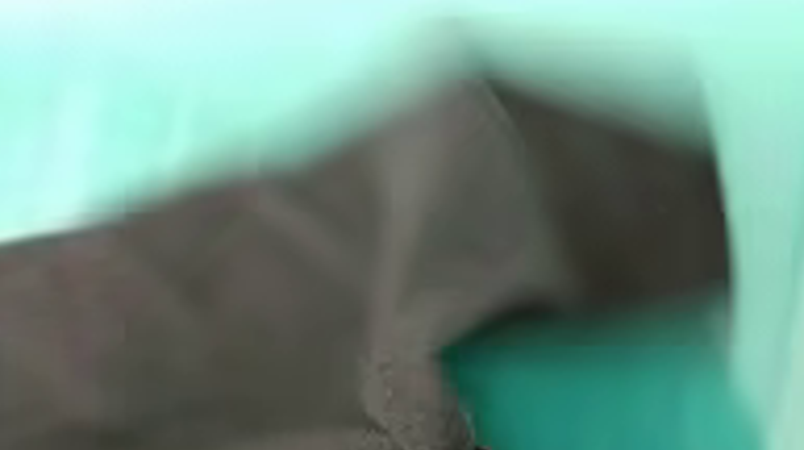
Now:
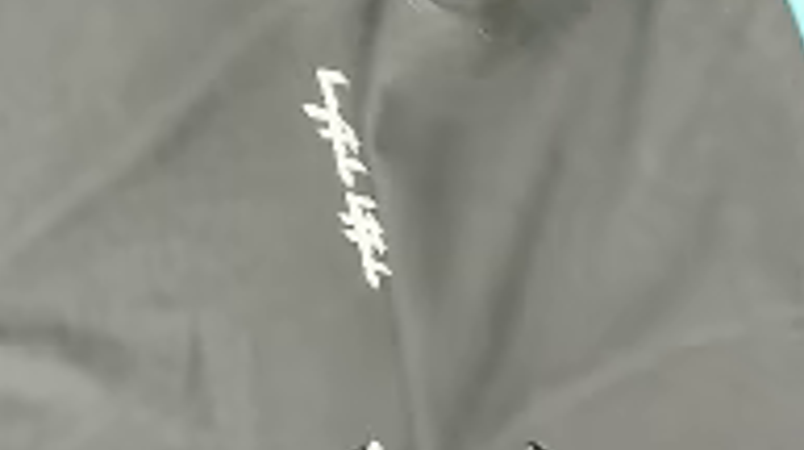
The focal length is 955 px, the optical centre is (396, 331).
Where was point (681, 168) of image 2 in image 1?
out of view
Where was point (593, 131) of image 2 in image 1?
out of view
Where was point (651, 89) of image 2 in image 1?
out of view
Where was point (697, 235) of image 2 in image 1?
out of view
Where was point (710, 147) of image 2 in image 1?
out of view
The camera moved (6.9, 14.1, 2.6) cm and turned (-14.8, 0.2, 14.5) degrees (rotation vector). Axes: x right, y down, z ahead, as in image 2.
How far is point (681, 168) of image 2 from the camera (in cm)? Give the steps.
Match in image 1: out of view, so can't triangulate
Estimated depth ≈ 30.9 cm
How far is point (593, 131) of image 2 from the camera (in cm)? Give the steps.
Match in image 1: out of view, so can't triangulate
Estimated depth ≈ 31.5 cm
